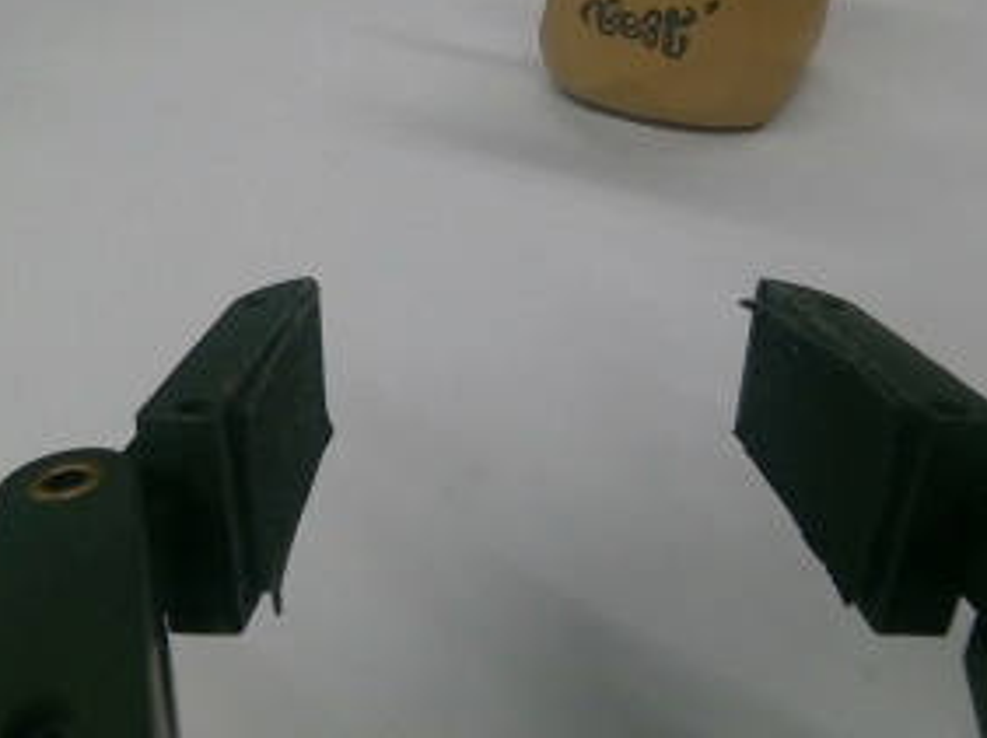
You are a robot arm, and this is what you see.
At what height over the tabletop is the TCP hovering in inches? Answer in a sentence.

The tips are 1.8 in up.

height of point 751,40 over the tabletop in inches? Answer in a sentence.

It's 1.2 in up.

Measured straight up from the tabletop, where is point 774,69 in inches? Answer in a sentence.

Its height is 0.8 in.

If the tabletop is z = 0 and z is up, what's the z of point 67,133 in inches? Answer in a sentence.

It's 0.0 in up.

